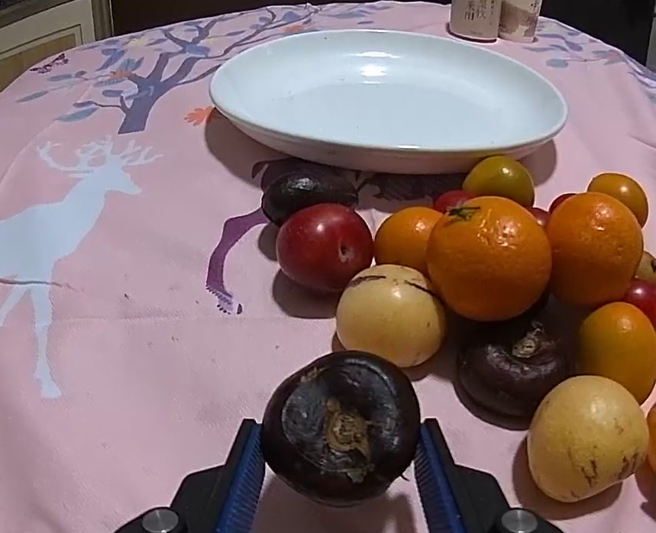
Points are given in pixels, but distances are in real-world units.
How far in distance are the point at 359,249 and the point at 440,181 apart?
107 mm

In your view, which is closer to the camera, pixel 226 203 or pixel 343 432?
pixel 343 432

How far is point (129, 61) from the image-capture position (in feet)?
1.604

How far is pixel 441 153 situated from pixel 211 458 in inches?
6.97

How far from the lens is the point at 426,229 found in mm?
190

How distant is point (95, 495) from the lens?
0.128m

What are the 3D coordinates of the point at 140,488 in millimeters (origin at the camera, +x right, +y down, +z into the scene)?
(-63, 71, 133)

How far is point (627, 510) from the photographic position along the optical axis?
0.392 feet

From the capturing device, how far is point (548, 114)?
30.0cm

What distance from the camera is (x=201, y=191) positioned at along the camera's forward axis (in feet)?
0.881

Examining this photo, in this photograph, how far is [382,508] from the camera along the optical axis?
130 mm

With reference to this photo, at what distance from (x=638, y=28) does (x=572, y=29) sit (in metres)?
1.170

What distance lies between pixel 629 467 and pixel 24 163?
402mm

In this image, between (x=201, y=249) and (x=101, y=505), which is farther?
(x=201, y=249)

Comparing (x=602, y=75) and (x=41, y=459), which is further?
(x=602, y=75)

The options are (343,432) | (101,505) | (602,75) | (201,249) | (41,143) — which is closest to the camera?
(343,432)

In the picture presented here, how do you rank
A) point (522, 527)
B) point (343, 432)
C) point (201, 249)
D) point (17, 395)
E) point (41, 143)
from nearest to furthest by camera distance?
1. point (522, 527)
2. point (343, 432)
3. point (17, 395)
4. point (201, 249)
5. point (41, 143)

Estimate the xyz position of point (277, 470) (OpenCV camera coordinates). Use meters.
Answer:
(-0.013, 0.050, 0.108)

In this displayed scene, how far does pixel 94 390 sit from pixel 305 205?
12.0cm

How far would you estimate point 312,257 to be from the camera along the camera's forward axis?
0.598 ft

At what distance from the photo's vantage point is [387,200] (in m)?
0.256

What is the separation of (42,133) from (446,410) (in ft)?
1.273

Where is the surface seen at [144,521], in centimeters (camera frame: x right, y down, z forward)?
(-3.4, 4.6, 7.2)
